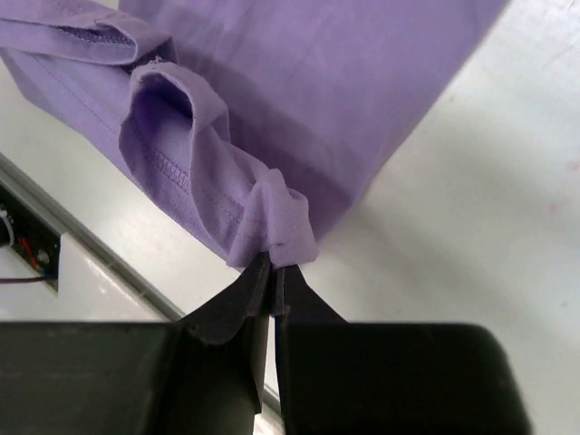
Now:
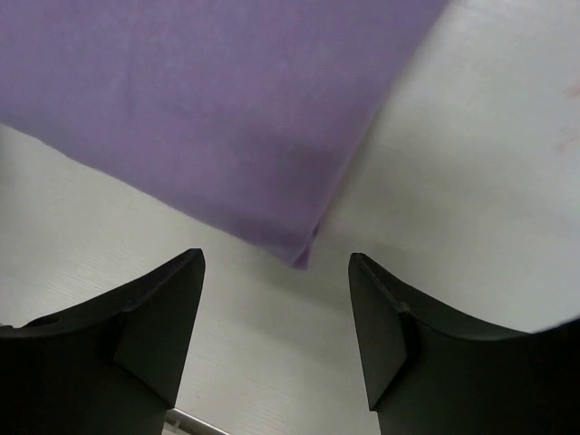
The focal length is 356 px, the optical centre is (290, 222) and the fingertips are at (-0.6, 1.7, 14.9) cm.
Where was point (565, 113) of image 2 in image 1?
[563, 179]
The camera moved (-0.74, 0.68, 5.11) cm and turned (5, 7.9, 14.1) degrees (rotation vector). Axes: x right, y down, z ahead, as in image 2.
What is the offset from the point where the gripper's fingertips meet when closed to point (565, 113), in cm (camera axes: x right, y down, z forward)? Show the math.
Same point in image 1: (563, 179)
Lens distortion: small
With the camera's turn undone = (563, 179) rotated by (-5, -7.9, -14.1) degrees = (477, 159)
Shift in x = 477 − 565 = -88 px
Pixels from centre = 477 − 290 = 187 px
Depth = (focal length × move right − pixels from centre × move ahead) ÷ shift = (356 × (-0.74) − 187 × 5.11) ÷ (-88) = (-263.44 − 955.57) ÷ (-88) = -1219.01 ÷ (-88) = 13.9 cm
Right of the camera ≈ 10.9 cm
Down from the camera ≈ -4.3 cm
From the fingertips = (right, down, depth) − fingertips = (10.9, -4.3, 13.9) − (-0.6, 1.7, 14.9) = (11.5, -6.0, -1.0) cm
Is that point where the fingertips would close? no
